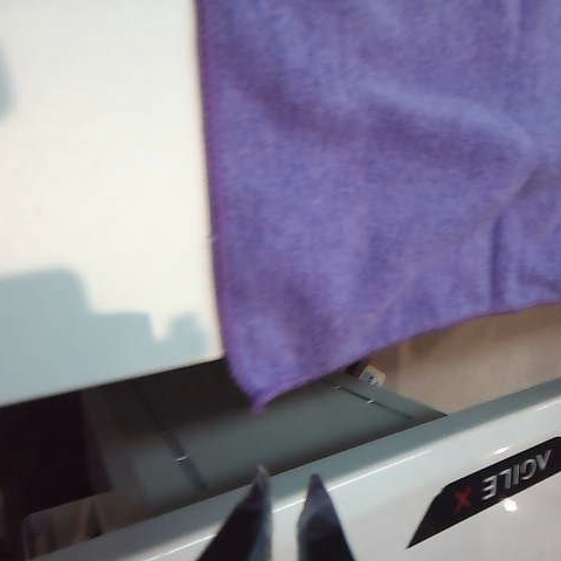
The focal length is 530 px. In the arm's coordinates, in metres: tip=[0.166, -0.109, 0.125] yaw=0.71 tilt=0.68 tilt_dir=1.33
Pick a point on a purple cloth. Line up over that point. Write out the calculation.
Purple cloth: at (433, 164)
Going straight down, the gripper lands at: (147, 357)
Gap right in the image ≈ 0.115 m
Gap up in the image ≈ 0.071 m
Image right, in the arm's axes = (cos(yaw), sin(yaw)) = (cos(0.71), sin(0.71)) = (0.758, 0.652)
Image up, in the arm's axes = (-sin(yaw), cos(yaw)) = (-0.652, 0.758)
Move = gap right * image right + gap up * image up = 0.115 * (0.758, 0.652) + 0.071 * (-0.652, 0.758) = (0.041, 0.129) m
Goal = tip + move = (0.166, -0.109) + (0.041, 0.129) = (0.207, 0.020) m
Distance to move = sqrt(0.041^2 + 0.129^2) = 0.135 m
Lined up before the move (within 0.02 m)? 0.135 >= 0.02, so no
